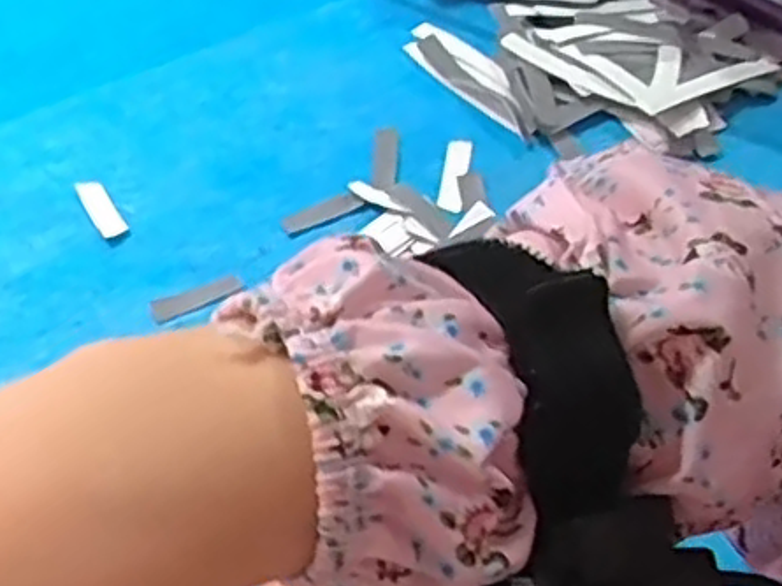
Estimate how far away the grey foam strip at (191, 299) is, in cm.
49.8
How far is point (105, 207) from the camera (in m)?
0.531
